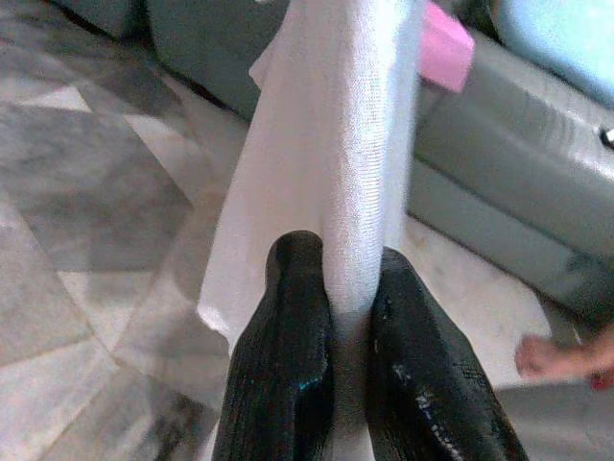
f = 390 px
<question>Compute the norm of the vector from pixel column 83, row 76 to pixel column 102, row 320. Measure in cm. Reply in plain English.</question>
<answer>The segment joining pixel column 83, row 76 and pixel column 102, row 320 has a length of 65.3 centimetres.</answer>
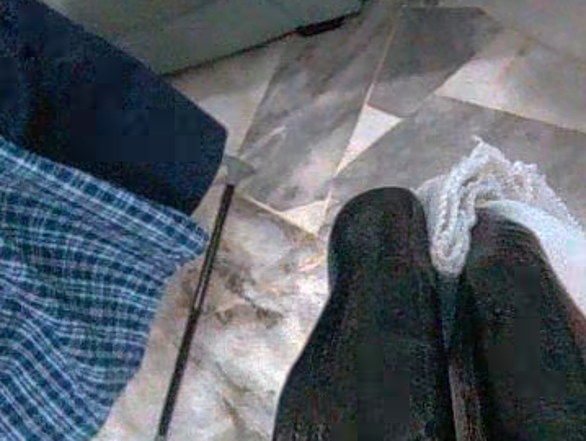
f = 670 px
<question>Compute the norm of the vector from pixel column 413, row 49 to pixel column 12, row 133. Measure in cm. Reply in plain English.</question>
<answer>The segment joining pixel column 413, row 49 and pixel column 12, row 133 has a length of 73.2 centimetres.</answer>
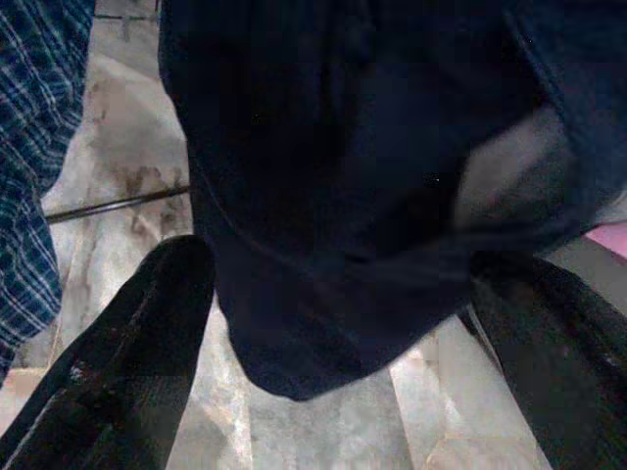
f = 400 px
<question>Compute the norm of the vector from pixel column 611, row 440 to pixel column 178, row 333. Measure in cm. Reply in plain English.</question>
<answer>The segment joining pixel column 611, row 440 and pixel column 178, row 333 has a length of 7.4 centimetres.</answer>
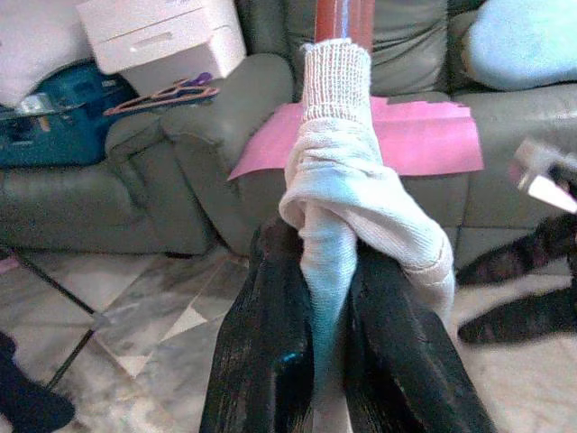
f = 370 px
<question>Compute the norm of the vector from pixel column 155, row 59 to pixel column 553, row 167. Measure in cm. Reply in plain English.</question>
<answer>The segment joining pixel column 155, row 59 and pixel column 553, row 167 has a length of 100.9 centimetres.</answer>
